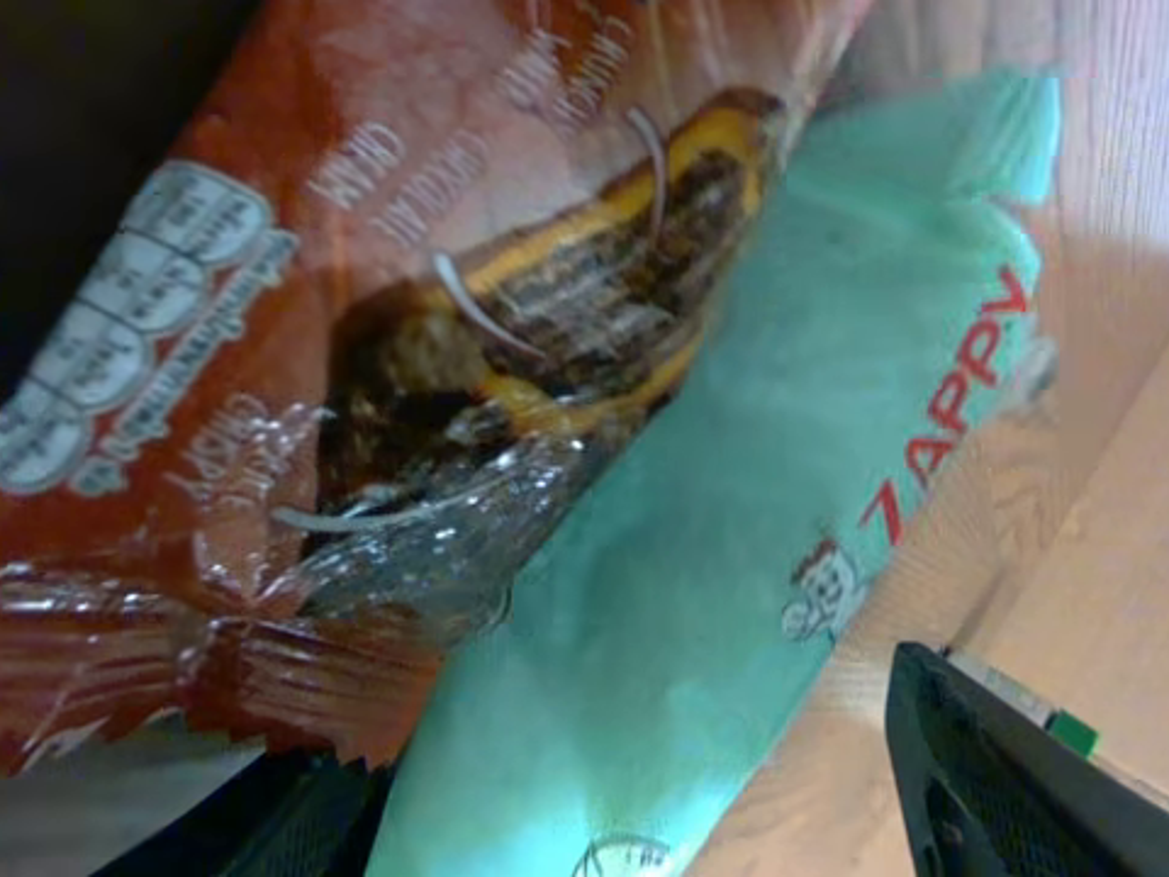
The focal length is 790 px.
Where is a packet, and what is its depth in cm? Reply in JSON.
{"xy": [612, 710], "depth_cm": 8.4}
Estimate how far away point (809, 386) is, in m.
0.089
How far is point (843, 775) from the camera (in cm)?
37.9
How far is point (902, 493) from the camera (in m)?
0.087
